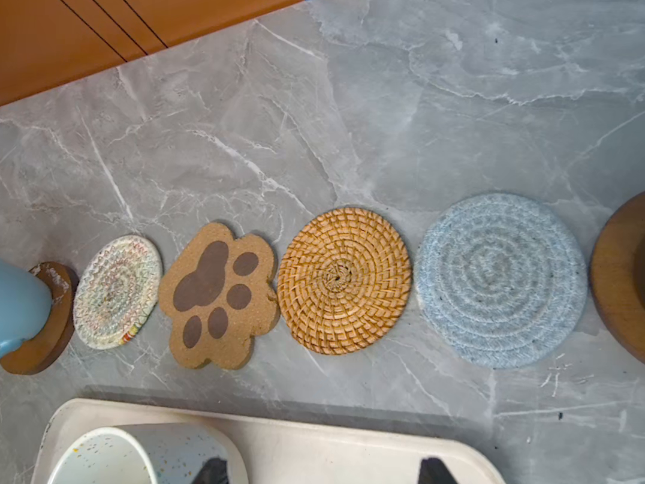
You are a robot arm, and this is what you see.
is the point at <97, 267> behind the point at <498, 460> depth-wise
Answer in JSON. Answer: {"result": true}
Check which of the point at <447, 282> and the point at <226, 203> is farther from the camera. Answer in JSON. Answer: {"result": "point at <226, 203>"}
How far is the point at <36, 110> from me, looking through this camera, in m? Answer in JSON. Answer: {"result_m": 0.585}
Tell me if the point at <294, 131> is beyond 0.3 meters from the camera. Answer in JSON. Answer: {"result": true}
